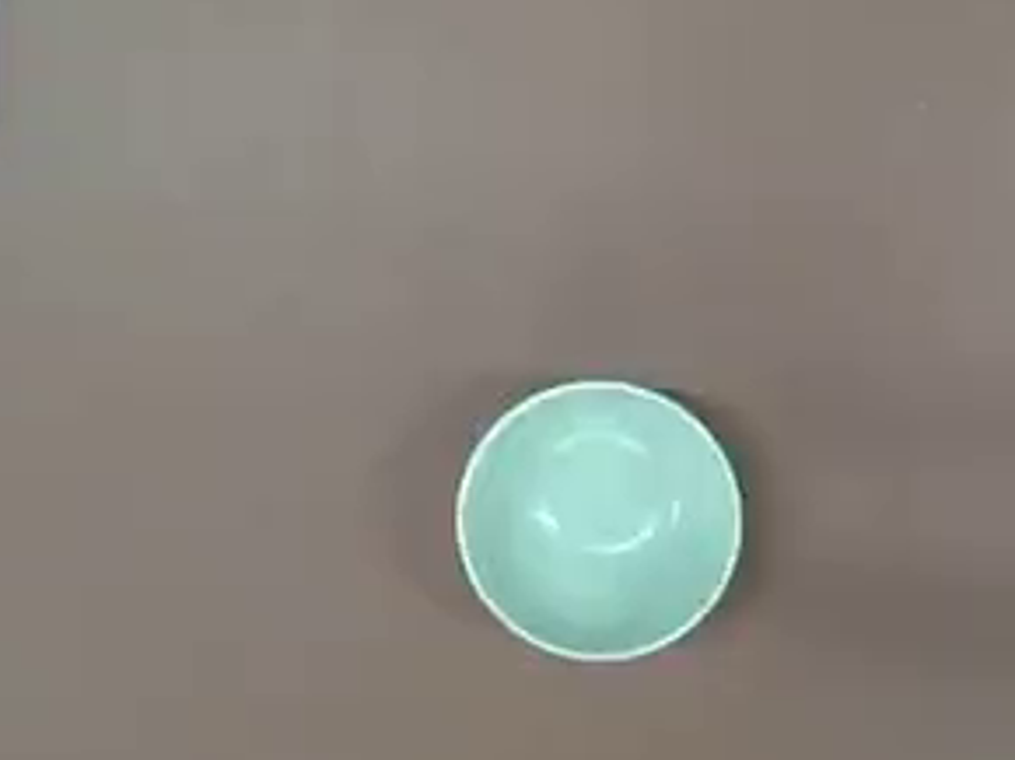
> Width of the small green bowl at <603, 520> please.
5.0 inches
